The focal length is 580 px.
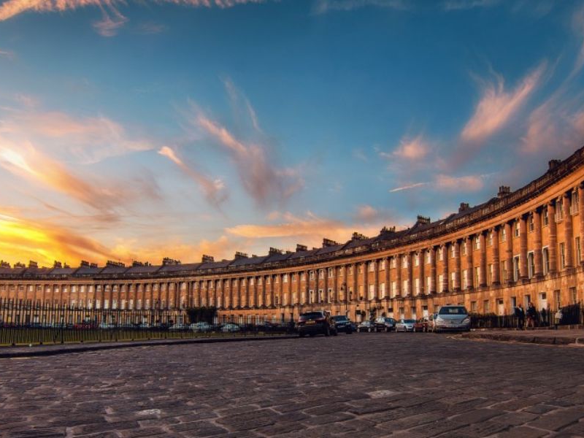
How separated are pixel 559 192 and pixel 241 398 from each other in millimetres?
43696

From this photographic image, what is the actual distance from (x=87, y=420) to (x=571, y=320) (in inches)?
1455

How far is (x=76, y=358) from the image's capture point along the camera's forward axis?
16190 millimetres

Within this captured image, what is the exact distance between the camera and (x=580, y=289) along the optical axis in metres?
39.7

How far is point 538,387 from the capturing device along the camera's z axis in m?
7.46

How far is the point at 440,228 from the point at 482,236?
840 cm

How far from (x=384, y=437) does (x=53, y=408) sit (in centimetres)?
393

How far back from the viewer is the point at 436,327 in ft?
129

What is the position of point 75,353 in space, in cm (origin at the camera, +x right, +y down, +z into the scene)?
(-727, 452, 1938)

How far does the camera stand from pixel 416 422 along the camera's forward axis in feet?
17.5

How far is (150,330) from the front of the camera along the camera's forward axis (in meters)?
45.7

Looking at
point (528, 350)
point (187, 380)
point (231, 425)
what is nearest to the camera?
point (231, 425)

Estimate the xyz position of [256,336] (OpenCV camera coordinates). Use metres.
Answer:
(-2.40, 7.98, 39.19)

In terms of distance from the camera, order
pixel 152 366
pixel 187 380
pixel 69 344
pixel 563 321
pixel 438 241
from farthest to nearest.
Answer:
pixel 438 241, pixel 563 321, pixel 69 344, pixel 152 366, pixel 187 380

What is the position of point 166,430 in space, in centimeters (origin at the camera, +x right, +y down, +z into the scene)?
(-113, 190, 521)

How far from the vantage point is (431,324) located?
1829 inches

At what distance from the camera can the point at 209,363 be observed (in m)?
13.2

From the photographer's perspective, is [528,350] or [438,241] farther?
[438,241]

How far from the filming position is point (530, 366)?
34.1 ft

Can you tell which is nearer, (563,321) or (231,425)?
(231,425)

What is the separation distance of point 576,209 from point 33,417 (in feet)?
144

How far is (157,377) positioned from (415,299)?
6500 centimetres

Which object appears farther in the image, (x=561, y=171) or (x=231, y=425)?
(x=561, y=171)
